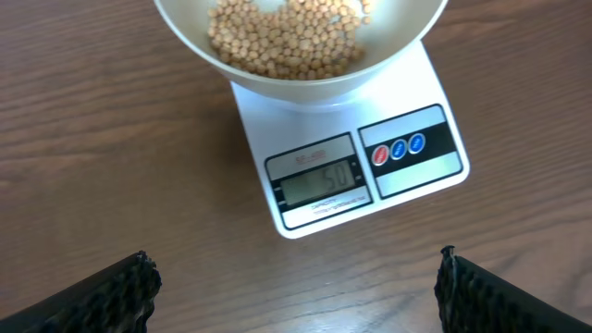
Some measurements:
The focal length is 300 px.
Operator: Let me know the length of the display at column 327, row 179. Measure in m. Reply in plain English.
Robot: Maybe 0.051 m.
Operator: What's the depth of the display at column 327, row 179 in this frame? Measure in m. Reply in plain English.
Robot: Looks like 0.220 m.
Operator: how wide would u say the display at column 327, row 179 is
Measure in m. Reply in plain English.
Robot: Around 0.019 m, I'd say.
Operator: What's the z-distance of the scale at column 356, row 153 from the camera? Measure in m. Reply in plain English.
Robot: 0.222 m.
